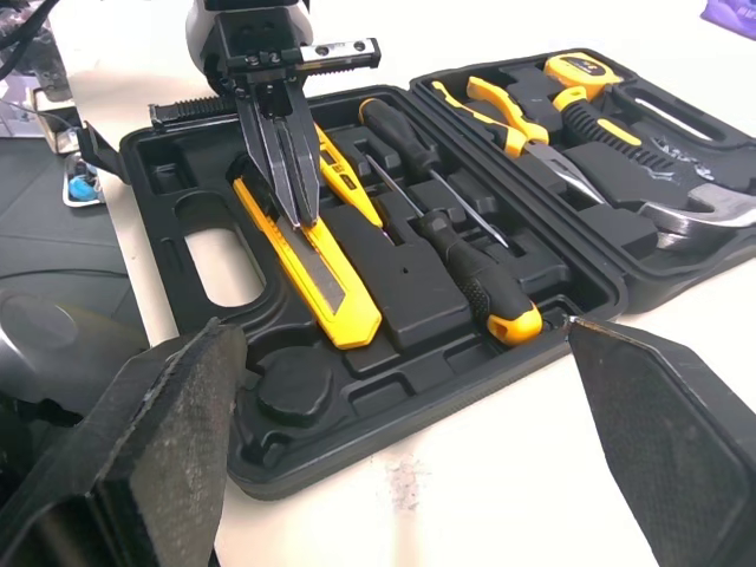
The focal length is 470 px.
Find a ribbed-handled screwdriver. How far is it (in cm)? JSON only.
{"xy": [473, 278], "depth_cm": 21.7}
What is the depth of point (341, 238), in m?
0.235
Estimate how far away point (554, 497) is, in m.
0.173
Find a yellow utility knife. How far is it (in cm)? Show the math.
Location: (325, 278)
Endpoints: (286, 271), (335, 240)
Size in the image = √((335 − 286)² + (271 − 240)²) = 58 px
Actual size ≈ 2.8 cm
Depth = focal length × actual size / size in the image = 470 × 2.8 / 58 = 22.7 cm
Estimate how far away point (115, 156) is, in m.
0.245
